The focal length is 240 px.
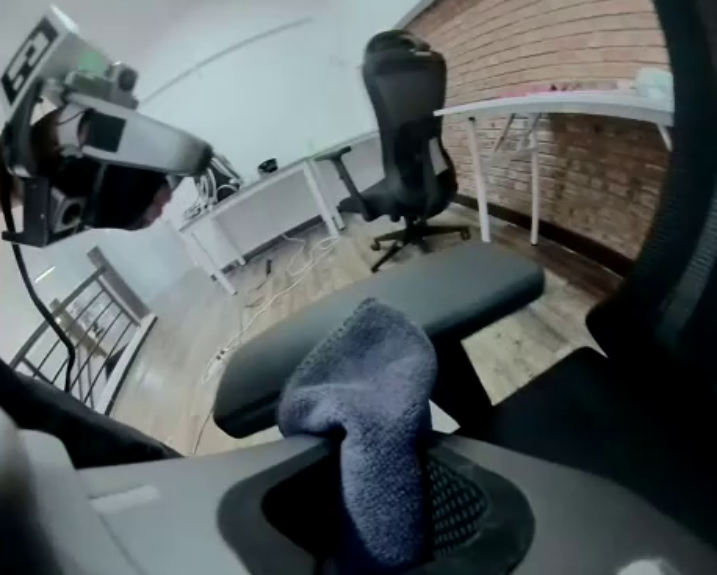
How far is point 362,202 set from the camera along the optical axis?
1103 mm

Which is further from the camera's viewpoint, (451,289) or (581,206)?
(581,206)

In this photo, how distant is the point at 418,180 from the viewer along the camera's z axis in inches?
38.21

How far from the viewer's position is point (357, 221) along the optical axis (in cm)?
228.0

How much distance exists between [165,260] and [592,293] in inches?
156.24

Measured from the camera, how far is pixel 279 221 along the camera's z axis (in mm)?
2656

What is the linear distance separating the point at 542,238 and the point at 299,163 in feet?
5.78

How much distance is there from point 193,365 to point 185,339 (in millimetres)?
539

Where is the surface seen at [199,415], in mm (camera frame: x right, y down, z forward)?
(-886, 671, 1063)

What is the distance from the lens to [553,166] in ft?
2.82

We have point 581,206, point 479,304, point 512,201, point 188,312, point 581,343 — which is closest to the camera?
point 479,304

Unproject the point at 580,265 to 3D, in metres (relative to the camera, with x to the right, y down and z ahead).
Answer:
(1.029, -0.131, 0.840)

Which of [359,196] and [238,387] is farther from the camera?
[359,196]

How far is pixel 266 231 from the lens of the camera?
8.770ft

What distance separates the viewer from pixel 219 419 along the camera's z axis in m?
0.13

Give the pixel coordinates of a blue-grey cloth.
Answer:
[376, 383]

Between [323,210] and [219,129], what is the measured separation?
1.40 m

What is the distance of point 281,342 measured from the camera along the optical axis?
167 mm
